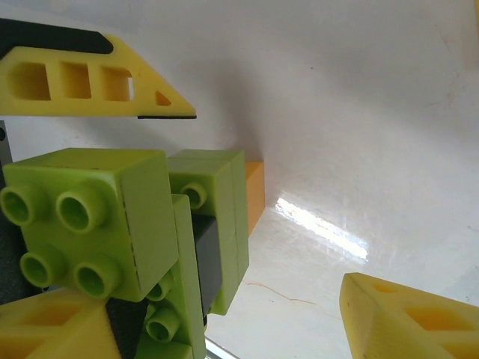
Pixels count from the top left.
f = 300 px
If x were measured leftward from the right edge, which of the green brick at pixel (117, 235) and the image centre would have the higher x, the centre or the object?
The object.
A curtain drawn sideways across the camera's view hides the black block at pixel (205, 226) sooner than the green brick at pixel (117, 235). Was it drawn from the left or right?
Right.
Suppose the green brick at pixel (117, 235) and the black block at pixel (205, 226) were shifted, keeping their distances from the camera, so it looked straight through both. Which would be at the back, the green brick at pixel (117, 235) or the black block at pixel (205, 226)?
The black block.
